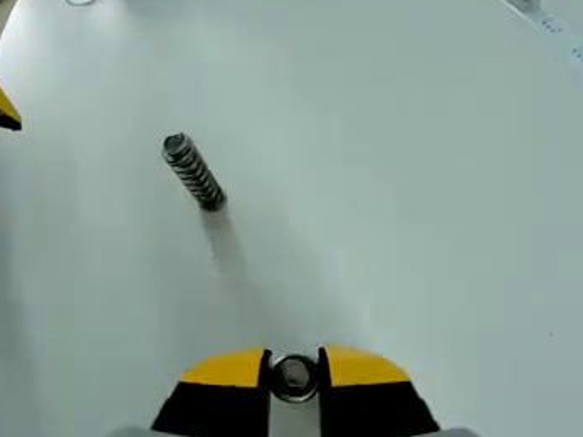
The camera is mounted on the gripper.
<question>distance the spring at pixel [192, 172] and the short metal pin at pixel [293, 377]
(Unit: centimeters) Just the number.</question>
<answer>10</answer>
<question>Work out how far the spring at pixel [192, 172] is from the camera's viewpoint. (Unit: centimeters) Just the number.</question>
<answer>16</answer>
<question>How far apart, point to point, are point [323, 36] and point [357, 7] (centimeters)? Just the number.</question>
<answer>5</answer>
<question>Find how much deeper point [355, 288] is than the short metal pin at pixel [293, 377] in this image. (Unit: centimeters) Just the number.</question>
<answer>7</answer>
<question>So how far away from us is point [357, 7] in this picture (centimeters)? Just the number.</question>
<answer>26</answer>
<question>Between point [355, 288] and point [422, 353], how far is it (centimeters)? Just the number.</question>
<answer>5</answer>
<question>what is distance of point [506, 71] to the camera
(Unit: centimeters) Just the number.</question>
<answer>22</answer>
